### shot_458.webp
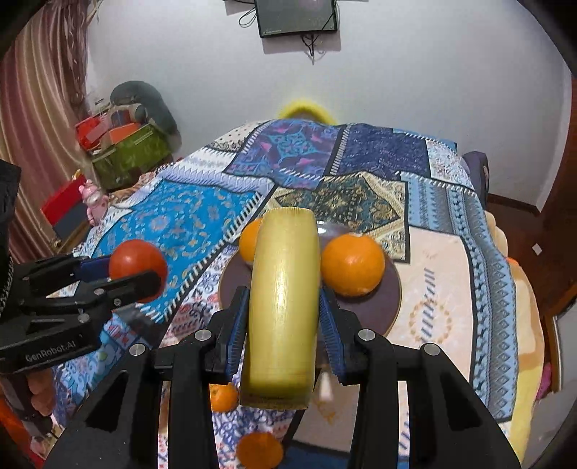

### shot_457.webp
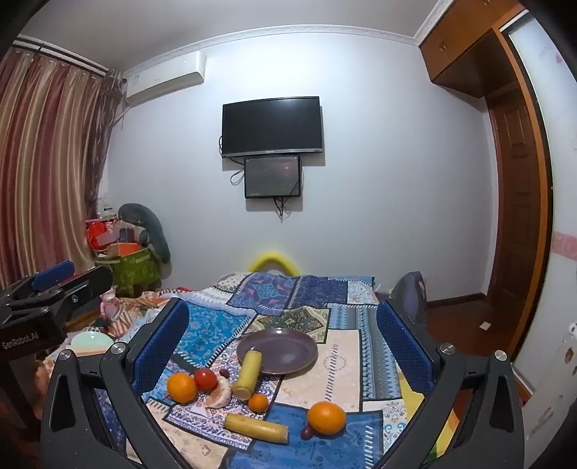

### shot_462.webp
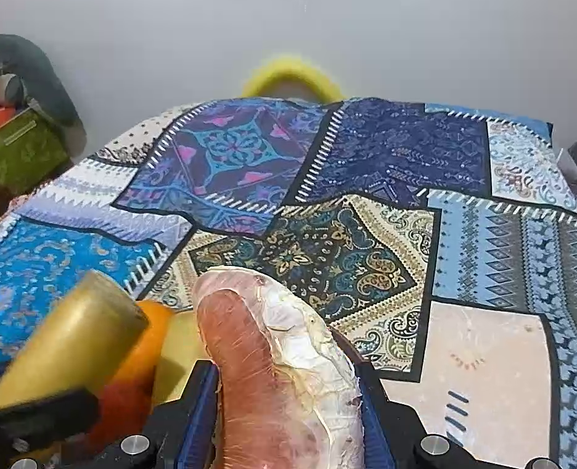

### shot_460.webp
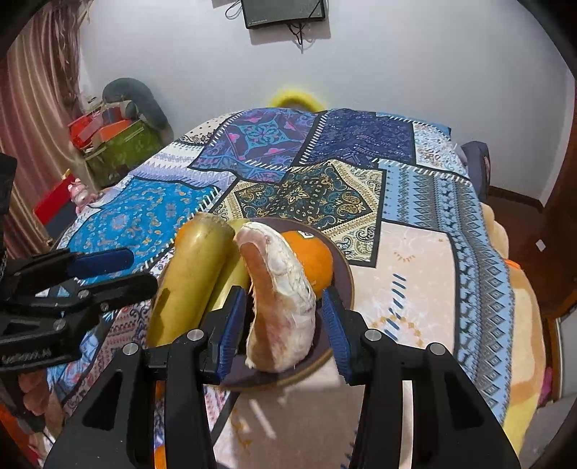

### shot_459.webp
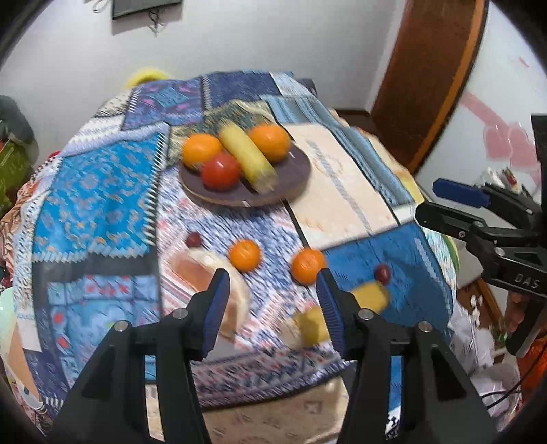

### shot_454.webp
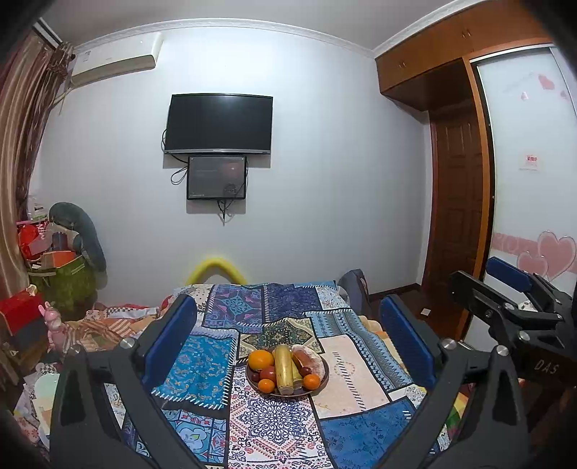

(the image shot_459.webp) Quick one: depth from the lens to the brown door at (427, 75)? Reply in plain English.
The camera is separated from the brown door at (427, 75) by 1.127 meters.
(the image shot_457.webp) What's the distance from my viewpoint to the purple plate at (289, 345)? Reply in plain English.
From the lens, the purple plate at (289, 345) is about 0.519 meters away.
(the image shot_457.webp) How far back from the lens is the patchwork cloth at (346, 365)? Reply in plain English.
The camera is separated from the patchwork cloth at (346, 365) by 0.435 meters.
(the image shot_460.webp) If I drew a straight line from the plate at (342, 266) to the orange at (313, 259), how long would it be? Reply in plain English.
Taking depth into account, the plate at (342, 266) and the orange at (313, 259) are 0.046 meters apart.
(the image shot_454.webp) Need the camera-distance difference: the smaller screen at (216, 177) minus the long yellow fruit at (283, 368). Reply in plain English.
The depth of the smaller screen at (216, 177) exceeds that of the long yellow fruit at (283, 368) by 0.959 meters.
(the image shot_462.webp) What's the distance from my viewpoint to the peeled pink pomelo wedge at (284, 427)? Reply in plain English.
Seen from the camera, the peeled pink pomelo wedge at (284, 427) lies at a depth of 0.089 meters.
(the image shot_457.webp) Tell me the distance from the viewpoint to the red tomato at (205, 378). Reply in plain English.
Relative to the camera, the red tomato at (205, 378) sits at a depth of 0.356 meters.
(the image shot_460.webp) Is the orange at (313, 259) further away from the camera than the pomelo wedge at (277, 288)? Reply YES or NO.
YES
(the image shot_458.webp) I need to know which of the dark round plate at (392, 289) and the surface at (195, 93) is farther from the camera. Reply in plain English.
From the camera's viewpoint, the farther of the dark round plate at (392, 289) and the surface at (195, 93) is the surface at (195, 93).
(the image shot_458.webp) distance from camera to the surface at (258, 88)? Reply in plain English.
The distance from the camera to the surface at (258, 88) is 1.060 meters.
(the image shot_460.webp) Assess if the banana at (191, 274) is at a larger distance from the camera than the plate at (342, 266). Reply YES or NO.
NO
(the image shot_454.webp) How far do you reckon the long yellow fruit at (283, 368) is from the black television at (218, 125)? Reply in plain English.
Taking depth into account, the long yellow fruit at (283, 368) and the black television at (218, 125) are 1.418 meters apart.
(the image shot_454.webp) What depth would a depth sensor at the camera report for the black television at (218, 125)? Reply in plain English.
By my estimate, the black television at (218, 125) is 1.298 meters from the camera.
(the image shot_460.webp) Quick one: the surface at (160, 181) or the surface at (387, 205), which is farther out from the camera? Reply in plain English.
Of the surface at (387, 205) and the surface at (160, 181), the one sitting further away is the surface at (160, 181).
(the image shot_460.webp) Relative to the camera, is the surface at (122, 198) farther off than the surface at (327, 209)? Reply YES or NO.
YES
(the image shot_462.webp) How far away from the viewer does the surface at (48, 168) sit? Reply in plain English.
The surface at (48, 168) lies at roughly 1.352 meters from the camera.
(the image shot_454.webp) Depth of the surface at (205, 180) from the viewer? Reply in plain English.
By my estimate, the surface at (205, 180) is 1.329 meters from the camera.
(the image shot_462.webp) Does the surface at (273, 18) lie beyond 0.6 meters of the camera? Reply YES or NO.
YES
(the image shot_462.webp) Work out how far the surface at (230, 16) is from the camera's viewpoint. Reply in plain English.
The surface at (230, 16) appears at a camera distance of 1.089 meters.
